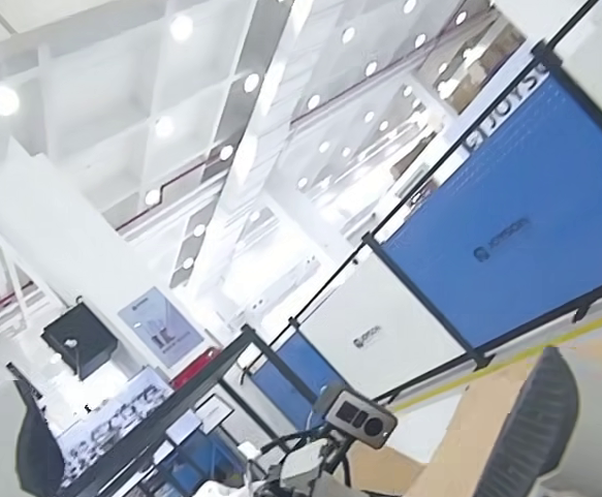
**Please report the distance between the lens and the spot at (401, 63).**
6.47 m

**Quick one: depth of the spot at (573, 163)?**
2.35 m

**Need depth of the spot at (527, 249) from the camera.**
2.69 m

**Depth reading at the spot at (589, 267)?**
2.53 m

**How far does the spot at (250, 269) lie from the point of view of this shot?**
5.97 m

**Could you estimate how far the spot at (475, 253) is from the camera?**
2.89 m

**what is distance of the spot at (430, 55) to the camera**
6.43 m

